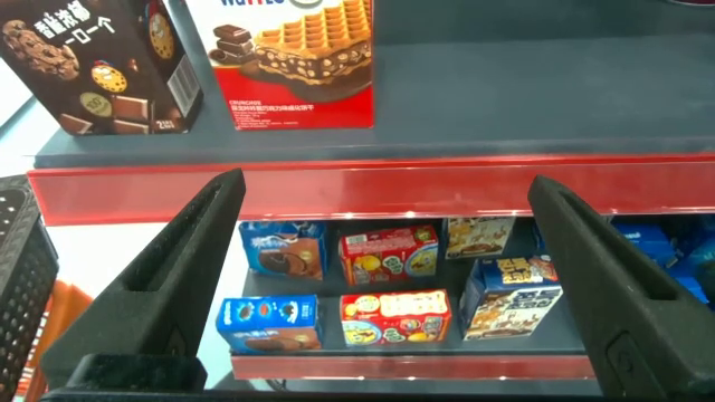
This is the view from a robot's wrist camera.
How much further from the camera does the point at <482, 31> appear to be than the point at <639, 179>?
~9.8 cm

which of the point at <130, 125> and the red box at <297, 56> does the camera see from farther away
the point at <130, 125>

What's the z-distance of the brown box at <101, 61> from the camera?
~21.2 cm

What's the camera depth reading for the point at <536, 74>?
~28.1 cm

What depth does the camera see the point at <315, 271> at?
~61.2 cm

Compute the depth of the point at <155, 362> in camera coordinates.
~6.6 cm

Along the viewing direction, how far away is the point at <483, 226>?
~57.3 cm

